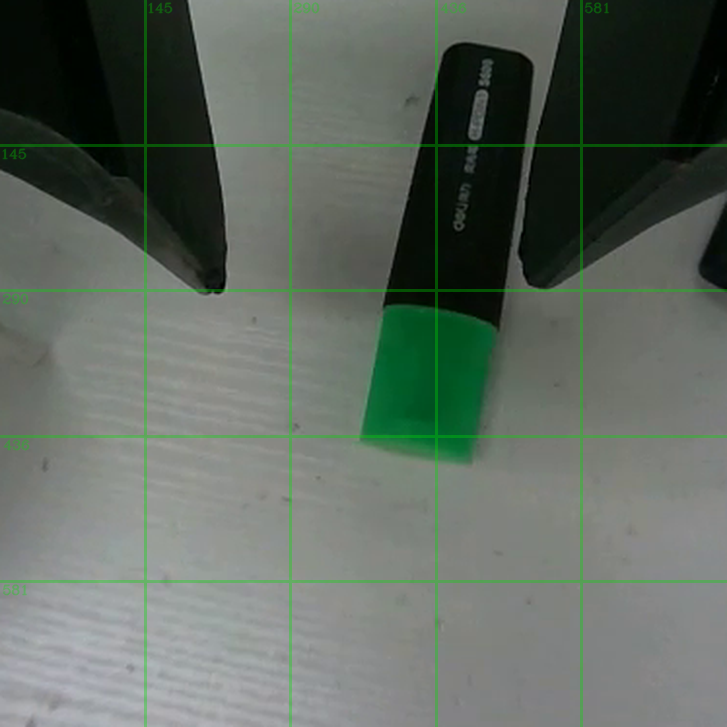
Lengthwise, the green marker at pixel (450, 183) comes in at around 10.2 cm.
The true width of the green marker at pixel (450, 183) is 2.6 cm.
